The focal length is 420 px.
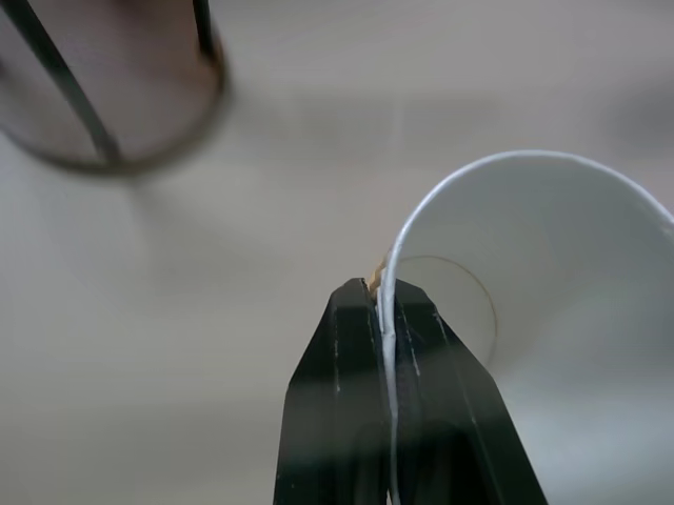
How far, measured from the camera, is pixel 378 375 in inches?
2.39

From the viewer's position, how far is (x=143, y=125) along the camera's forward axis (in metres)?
0.194

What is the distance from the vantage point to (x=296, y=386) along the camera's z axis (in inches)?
2.47

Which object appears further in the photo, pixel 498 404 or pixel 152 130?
pixel 152 130

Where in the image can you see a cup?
[548, 274]

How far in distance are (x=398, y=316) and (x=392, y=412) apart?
16mm

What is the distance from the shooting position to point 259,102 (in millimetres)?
210

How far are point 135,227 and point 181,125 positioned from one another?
54 millimetres

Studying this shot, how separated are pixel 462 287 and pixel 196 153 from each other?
0.136 meters

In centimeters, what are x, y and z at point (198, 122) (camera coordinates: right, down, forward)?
(-6.5, -6.3, 20.1)

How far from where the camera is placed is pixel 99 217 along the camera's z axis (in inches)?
7.12

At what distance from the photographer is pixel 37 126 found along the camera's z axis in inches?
7.18

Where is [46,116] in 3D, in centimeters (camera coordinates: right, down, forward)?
(-12.8, -6.1, 18.4)

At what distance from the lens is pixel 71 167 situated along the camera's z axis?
0.183m

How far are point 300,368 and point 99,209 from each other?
0.156m

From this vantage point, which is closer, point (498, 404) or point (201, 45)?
point (498, 404)

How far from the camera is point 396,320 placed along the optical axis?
7.1cm
